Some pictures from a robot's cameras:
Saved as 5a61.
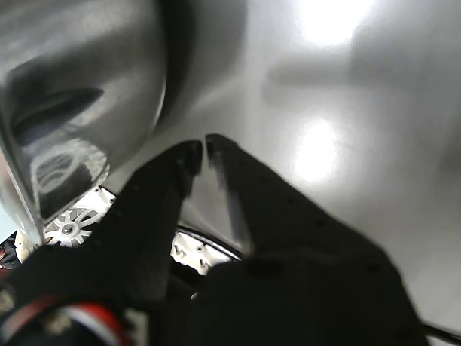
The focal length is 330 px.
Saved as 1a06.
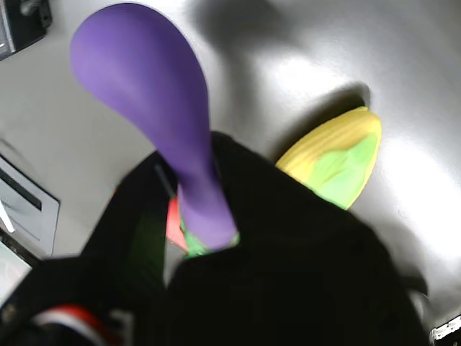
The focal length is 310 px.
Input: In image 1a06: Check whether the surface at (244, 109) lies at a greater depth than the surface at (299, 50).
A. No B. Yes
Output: B. Yes
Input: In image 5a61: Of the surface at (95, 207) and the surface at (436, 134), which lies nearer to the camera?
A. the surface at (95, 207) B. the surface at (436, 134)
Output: B. the surface at (436, 134)
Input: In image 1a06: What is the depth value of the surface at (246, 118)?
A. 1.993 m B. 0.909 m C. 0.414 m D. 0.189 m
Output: D. 0.189 m
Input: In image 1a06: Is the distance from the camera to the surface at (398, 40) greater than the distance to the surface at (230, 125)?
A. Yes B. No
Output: B. No
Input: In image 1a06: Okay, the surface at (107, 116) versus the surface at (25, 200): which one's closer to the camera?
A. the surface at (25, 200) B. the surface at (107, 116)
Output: B. the surface at (107, 116)
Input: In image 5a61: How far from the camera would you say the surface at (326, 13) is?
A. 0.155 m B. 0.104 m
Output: B. 0.104 m
